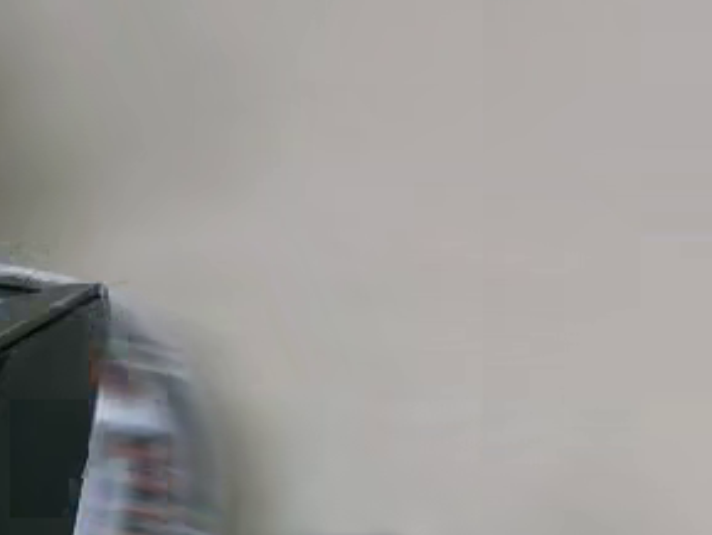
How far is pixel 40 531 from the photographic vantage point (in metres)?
0.082

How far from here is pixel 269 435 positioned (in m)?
0.222

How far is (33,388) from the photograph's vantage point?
0.080m

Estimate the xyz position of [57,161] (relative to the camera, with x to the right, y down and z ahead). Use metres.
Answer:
(-0.072, -0.026, 0.232)

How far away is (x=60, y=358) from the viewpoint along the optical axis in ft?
0.288

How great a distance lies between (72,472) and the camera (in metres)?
0.092

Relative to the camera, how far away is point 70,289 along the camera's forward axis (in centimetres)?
10.0

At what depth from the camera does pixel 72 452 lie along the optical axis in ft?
0.302

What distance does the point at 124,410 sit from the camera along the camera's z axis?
210 mm

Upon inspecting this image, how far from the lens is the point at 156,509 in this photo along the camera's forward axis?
0.682ft
